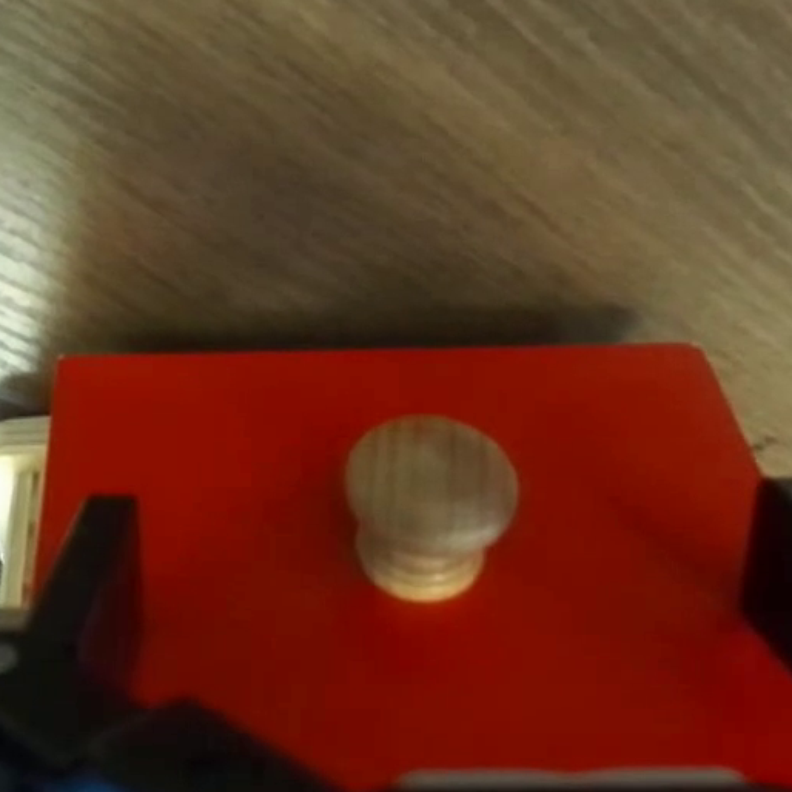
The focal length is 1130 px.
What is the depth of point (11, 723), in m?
0.103
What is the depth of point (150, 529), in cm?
17.8
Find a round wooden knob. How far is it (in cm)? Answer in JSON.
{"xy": [432, 479], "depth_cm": 16.2}
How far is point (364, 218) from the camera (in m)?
0.202
